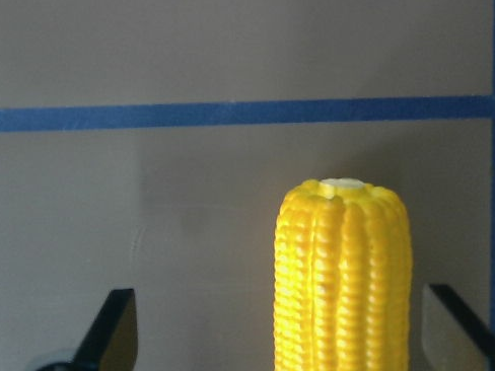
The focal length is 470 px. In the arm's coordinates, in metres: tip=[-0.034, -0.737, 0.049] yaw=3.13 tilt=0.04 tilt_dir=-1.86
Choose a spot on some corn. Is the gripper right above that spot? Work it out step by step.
Corn: pixel (343, 251)
Spot straight below the gripper: (271, 280)
Offset right in the image ~ 0.024 m
Offset up in the image ~ 0.015 m
Image right, in the arm's axes = (cos(yaw), sin(yaw)) = (cos(3.13), sin(3.13)) = (-1.000, 0.012)
Image up, in the arm's axes = (-sin(yaw), cos(yaw)) = (-0.012, -1.000)
Move = offset right * image right + offset up * image up = 0.024 * (-1.000, 0.012) + 0.015 * (-0.012, -1.000) = (-0.024, -0.015) m
Goal = tip + move = (-0.034, -0.737) + (-0.024, -0.015) = (-0.058, -0.752) m
Distance to move = sqrt((-0.024)**2 + (-0.015)**2) = 0.028 m
Lined up (within 0.02 m)? 0.028 >= 0.02, so no
